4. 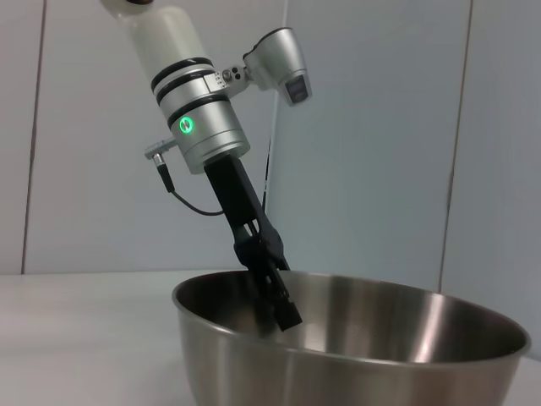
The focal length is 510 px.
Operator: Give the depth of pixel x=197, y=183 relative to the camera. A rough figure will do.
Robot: 88 centimetres.
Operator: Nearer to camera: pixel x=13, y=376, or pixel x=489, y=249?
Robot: I'd say pixel x=13, y=376.
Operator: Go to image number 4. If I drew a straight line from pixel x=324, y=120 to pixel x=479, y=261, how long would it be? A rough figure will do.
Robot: 35 centimetres or so.
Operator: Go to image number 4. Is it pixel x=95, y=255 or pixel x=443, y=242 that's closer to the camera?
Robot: Closer: pixel x=443, y=242
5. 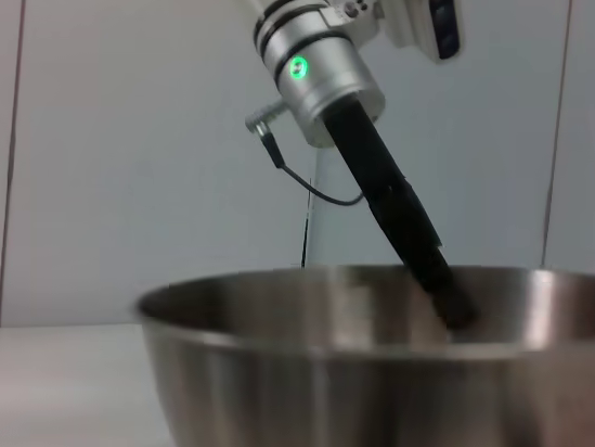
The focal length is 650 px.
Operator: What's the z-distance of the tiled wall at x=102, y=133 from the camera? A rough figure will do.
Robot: Looks like 79 centimetres.
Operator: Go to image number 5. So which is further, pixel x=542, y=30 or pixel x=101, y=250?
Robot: Pixel x=101, y=250 is further away.
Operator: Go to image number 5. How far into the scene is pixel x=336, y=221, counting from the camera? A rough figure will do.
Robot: Depth: 94 centimetres.
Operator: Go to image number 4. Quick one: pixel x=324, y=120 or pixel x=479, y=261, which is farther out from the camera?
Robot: Pixel x=324, y=120, it's more distant.
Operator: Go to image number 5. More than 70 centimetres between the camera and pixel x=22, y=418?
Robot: No.
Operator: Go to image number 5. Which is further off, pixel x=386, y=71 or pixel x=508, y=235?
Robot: Pixel x=386, y=71, I'd say.
